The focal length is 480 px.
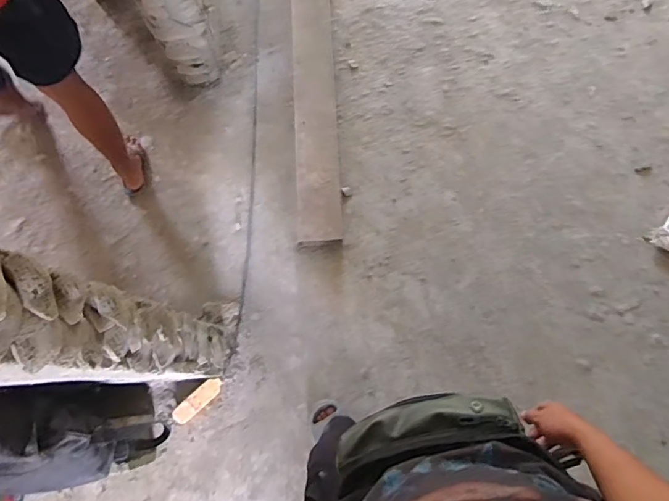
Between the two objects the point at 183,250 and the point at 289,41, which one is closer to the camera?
the point at 183,250

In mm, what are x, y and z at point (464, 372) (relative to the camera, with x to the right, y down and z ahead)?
(392, 369, 1454)

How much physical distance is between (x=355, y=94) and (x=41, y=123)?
1.18m

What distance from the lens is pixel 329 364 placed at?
1.50 meters

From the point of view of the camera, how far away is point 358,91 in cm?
178.0

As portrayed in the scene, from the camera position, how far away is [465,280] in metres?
1.55

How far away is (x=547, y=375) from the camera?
4.850ft

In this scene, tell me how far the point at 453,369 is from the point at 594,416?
478 mm

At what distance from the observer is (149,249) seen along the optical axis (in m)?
1.70

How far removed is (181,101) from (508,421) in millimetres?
1653

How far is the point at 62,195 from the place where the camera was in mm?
1789

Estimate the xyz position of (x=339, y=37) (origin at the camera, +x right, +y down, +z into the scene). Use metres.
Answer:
(0.020, -0.832, 1.882)

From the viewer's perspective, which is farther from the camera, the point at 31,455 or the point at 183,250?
the point at 183,250

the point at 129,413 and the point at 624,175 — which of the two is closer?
the point at 129,413

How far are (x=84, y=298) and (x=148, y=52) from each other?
1.46 meters

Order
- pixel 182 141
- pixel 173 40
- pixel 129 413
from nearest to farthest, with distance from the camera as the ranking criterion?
pixel 129 413 → pixel 173 40 → pixel 182 141

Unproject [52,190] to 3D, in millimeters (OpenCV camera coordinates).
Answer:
(-1045, -220, 1785)

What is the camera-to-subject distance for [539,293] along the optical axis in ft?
5.12

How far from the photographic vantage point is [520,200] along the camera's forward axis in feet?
5.53

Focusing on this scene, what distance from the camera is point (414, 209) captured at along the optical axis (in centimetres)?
165.2

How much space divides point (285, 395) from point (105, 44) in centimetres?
155.1

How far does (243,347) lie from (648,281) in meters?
1.33

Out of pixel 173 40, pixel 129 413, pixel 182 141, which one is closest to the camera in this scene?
pixel 129 413
